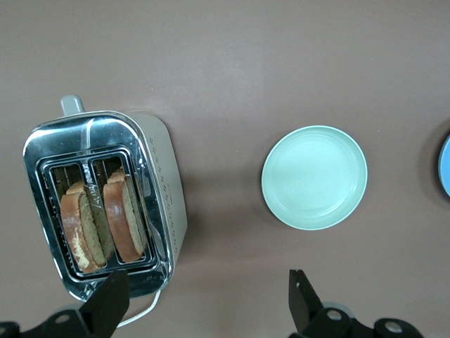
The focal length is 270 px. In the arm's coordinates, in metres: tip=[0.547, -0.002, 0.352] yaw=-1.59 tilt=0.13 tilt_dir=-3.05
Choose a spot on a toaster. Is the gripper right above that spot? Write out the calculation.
Toaster: at (165, 204)
Spot straight below the gripper: (218, 164)
Gap right in the image ≈ -0.069 m
Gap up in the image ≈ -0.022 m
Image right, in the arm's axes = (cos(yaw), sin(yaw)) = (cos(-1.59), sin(-1.59)) = (-0.019, -1.000)
Image up, in the arm's axes = (-sin(yaw), cos(yaw)) = (1.000, -0.019)
Move = gap right × image right + gap up × image up = -0.069 × (-0.019, -1.000) + (-0.022) × (1.000, -0.019) = (-0.021, 0.069) m
Goal = tip + move = (0.547, -0.002) + (-0.021, 0.069) = (0.526, 0.067) m
Distance to move = √((-0.021)² + 0.069²) = 0.072 m
Lined up (within 0.02 m)? 0.072 ≥ 0.02, so no
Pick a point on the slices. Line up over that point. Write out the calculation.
Slices: at (81, 225)
Spot straight below the gripper: (218, 164)
Gap right in the image ≈ -0.151 m
Gap up in the image ≈ -0.024 m
Image right, in the arm's axes = (cos(yaw), sin(yaw)) = (cos(-1.59), sin(-1.59)) = (-0.019, -1.000)
Image up, in the arm's axes = (-sin(yaw), cos(yaw)) = (1.000, -0.019)
Move = gap right × image right + gap up × image up = -0.151 × (-0.019, -1.000) + (-0.024) × (1.000, -0.019) = (-0.021, 0.151) m
Goal = tip + move = (0.547, -0.002) + (-0.021, 0.151) = (0.526, 0.149) m
Distance to move = √((-0.021)² + 0.151²) = 0.152 m
Lined up before moving (within 0.02 m)? 0.152 ≥ 0.02, so no
